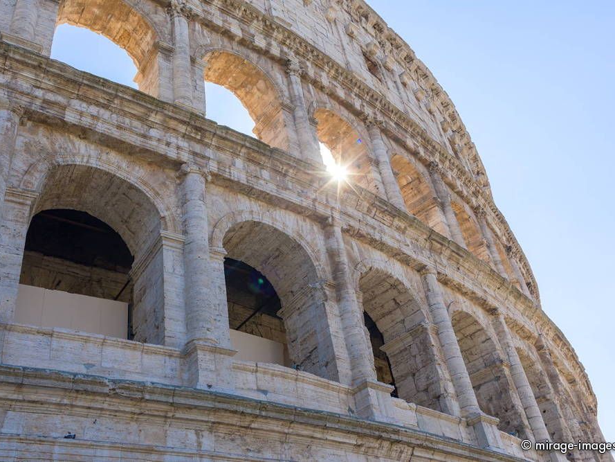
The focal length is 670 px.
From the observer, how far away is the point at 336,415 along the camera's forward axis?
28.2 ft

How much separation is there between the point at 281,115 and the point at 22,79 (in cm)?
583

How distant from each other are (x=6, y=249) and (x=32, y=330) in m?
1.09

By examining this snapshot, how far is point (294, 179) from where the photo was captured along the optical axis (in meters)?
11.7

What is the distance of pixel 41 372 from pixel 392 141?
12.4 metres

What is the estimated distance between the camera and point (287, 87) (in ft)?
48.5

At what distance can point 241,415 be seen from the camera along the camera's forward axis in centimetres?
777

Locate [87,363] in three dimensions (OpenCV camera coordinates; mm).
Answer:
(-2510, 1515, 7617)

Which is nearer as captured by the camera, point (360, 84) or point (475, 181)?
point (360, 84)

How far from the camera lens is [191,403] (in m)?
7.45

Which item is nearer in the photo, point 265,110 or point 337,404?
point 337,404

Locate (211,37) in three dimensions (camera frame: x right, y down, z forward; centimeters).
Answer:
(-200, -402, 1394)

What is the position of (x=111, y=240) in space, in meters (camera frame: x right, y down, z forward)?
(-3.68, 0.17, 12.54)

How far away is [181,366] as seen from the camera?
8.25m

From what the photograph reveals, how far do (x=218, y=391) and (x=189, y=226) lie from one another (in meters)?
2.74

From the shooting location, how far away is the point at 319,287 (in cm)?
1086

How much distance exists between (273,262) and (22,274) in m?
4.55

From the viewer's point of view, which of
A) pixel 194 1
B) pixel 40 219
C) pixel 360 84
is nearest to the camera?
pixel 40 219

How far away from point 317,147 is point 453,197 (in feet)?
22.2

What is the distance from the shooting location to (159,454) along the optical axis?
709 centimetres

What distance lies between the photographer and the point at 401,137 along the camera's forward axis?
57.8 feet

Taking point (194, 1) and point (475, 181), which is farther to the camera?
point (475, 181)

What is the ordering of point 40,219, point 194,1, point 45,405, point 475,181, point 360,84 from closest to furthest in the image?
point 45,405
point 40,219
point 194,1
point 360,84
point 475,181
